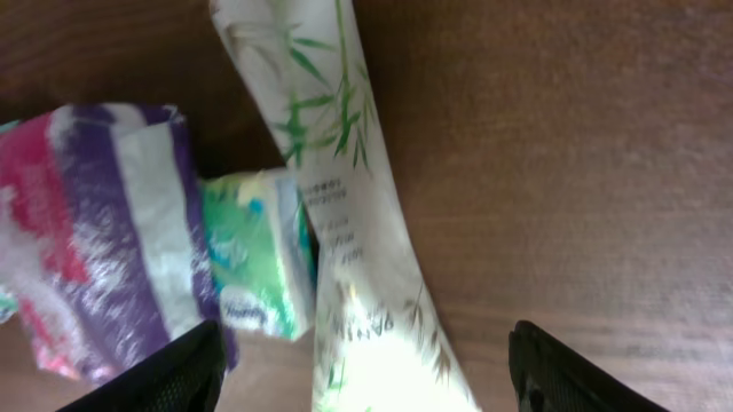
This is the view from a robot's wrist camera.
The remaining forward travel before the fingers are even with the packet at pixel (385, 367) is 2.4 cm.
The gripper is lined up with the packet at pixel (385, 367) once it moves 0.8 cm right and 3.6 cm down.
